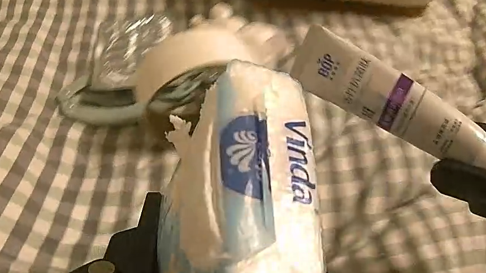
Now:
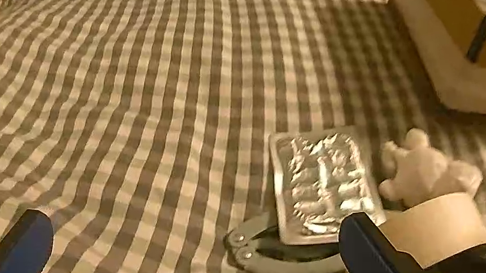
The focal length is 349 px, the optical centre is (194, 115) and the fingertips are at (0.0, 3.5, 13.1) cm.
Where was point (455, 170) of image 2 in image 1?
[246, 30]
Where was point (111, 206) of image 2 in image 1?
out of view
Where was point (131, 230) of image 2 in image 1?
out of view
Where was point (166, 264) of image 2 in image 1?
[8, 112]
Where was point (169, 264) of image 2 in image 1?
[10, 112]
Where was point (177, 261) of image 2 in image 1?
[16, 110]
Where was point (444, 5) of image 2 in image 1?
out of view
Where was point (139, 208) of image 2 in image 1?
out of view
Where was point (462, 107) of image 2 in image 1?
out of view
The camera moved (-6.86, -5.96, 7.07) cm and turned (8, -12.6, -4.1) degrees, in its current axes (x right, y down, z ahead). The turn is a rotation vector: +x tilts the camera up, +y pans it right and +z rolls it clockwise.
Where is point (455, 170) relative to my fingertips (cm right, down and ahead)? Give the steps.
Match in image 1: (246, 30)
Lens distortion: too large to triangulate
Depth by eye ~ 17.5 cm
Right of the camera ~ 16.7 cm
Down from the camera ~ 3.6 cm
From the fingertips = (right, down, depth) - fingertips = (16.7, 3.6, 17.5) - (0.0, 3.5, 13.1) = (16.7, 0.1, 4.4) cm
Would the fingertips close on that exact spot? no
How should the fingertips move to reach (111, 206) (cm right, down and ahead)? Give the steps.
Match in image 1: out of view, so can't triangulate
Depth by eye ~ 20.2 cm
Right of the camera ~ -5.0 cm
Down from the camera ~ 5.5 cm
From the fingertips = (right, down, depth) - fingertips = (-5.0, 5.5, 20.2) - (0.0, 3.5, 13.1) = (-5.0, 2.0, 7.1) cm
Would the fingertips close on that exact spot? no
